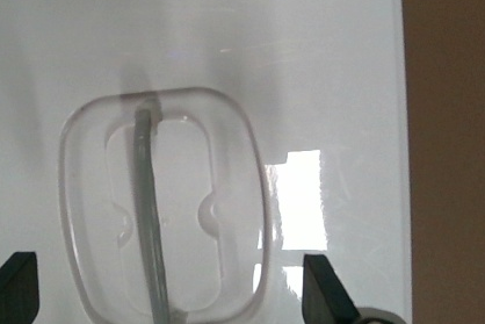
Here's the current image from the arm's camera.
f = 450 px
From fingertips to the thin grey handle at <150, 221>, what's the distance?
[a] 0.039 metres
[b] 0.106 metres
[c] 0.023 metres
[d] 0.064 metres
d
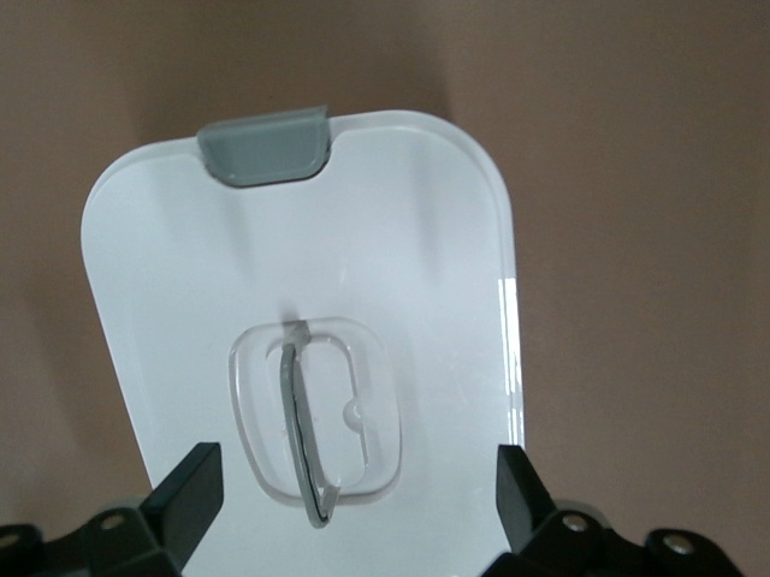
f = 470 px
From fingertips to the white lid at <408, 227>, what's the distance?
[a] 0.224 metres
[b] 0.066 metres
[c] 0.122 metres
c
